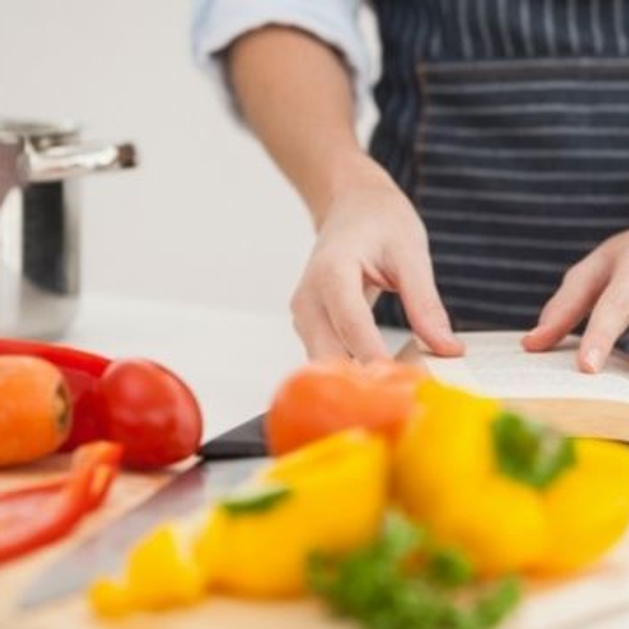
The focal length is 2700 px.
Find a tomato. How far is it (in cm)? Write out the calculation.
Pixel: (341, 403)
Opposite edges: (266, 420), (422, 376)
Span in the image = √((422 − 266)² + (420 − 376)²) = 162 px
Actual span ≈ 6.0 cm
Depth = focal length × actual span / span in the image = 2700 × 6.0 / 162 = 100.0 cm
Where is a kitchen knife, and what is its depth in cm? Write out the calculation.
Pixel: (153, 512)
Opposite edges: (20, 608), (262, 434)
Span in the image = √((262 − 20)² + (608 − 434)²) = 298 px
Actual span ≈ 11.4 cm
Depth = focal length × actual span / span in the image = 2700 × 11.4 / 298 = 103.3 cm
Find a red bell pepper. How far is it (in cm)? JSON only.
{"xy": [20, 513], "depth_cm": 99.1}
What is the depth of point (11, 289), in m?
1.46
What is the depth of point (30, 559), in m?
0.97
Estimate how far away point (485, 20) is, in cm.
163.7
